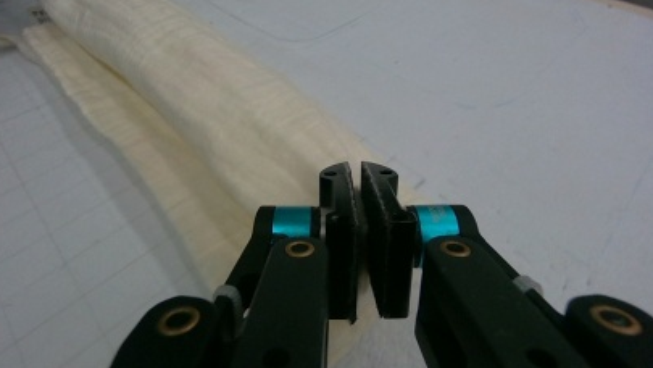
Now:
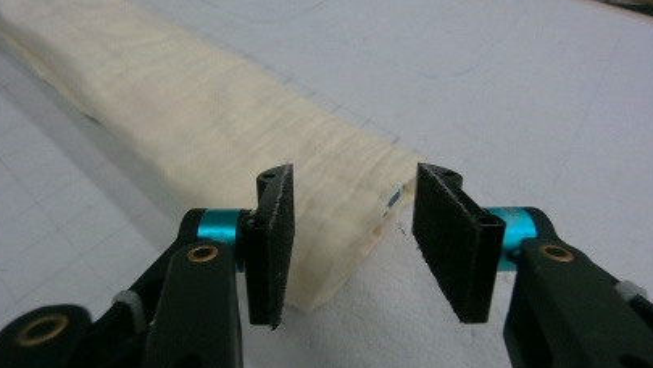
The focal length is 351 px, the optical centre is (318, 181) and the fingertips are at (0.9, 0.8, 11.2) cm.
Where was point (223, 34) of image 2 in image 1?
[250, 54]
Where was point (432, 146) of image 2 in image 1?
[462, 191]
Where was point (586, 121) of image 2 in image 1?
[649, 169]
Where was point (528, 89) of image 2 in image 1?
[580, 126]
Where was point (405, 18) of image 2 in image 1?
[445, 38]
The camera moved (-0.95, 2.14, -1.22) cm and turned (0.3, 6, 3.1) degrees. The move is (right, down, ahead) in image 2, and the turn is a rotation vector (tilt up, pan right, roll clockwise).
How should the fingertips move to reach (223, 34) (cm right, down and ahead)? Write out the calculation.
Match in image 1: (250, 54)
Lens distortion: small
Corrected for the turn = (250, 54) rotated by (-0.3, -6, -3.1) degrees = (204, 58)
Shift in y = 58 − 34 = 24 px
Pixels from centre = 58 − 181 = -123 px
Depth = (focal length × move down − pixels from centre × move ahead) ÷ shift = (351 × 2.14 − (-123) × (-1.22)) ÷ 24 = (751.14 − 150.06) ÷ 24 = 601.08 ÷ 24 = 25.0 cm
Right of the camera = (x − centre x) × depth ÷ focal length = (223 − 318) × 25.0 ÷ 351 = -6.8 cm
Down from the camera = (y − centre y) × depth ÷ focal length = (34 − 181) × 25.0 ÷ 351 = -10.5 cm
Offset = (right, down, depth) − fingertips = (-6.8, -10.5, 25.0) − (0.9, 0.8, 11.2) = (-7.7, -11.3, 13.8) cm
Between the fingers? no
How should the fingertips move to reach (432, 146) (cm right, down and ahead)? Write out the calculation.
Match in image 1: (462, 191)
Lens distortion: small
Corrected for the turn = (462, 191) rotated by (-0.3, -6, -3.1) degrees = (421, 186)
Shift in y = 186 − 146 = 40 px
Pixels from centre = 186 − 181 = 5 px
Depth = (focal length × move down − pixels from centre × move ahead) ÷ shift = (351 × 2.14 − 5 × (-1.22)) ÷ 40 = (751.14 − (-6.1)) ÷ 40 = 757.24 ÷ 40 = 18.9 cm
Right of the camera = (x − centre x) × depth ÷ focal length = (432 − 318) × 18.9 ÷ 351 = 6.1 cm
Down from the camera = (y − centre y) × depth ÷ focal length = (146 − 181) × 18.9 ÷ 351 = -1.9 cm
Offset = (right, down, depth) − fingertips = (6.1, -1.9, 18.9) − (0.9, 0.8, 11.2) = (5.2, -2.7, 7.7) cm
Between the fingers? no
